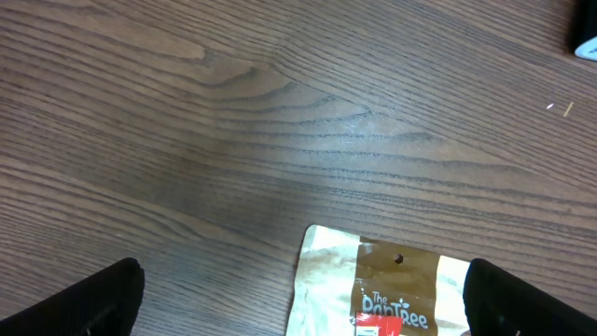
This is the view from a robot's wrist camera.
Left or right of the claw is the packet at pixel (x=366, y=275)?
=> right
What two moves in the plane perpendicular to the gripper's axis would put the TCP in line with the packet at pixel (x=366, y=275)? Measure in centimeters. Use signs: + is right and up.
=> 5, -11
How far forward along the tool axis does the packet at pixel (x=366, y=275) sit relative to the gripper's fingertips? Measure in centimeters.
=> 11
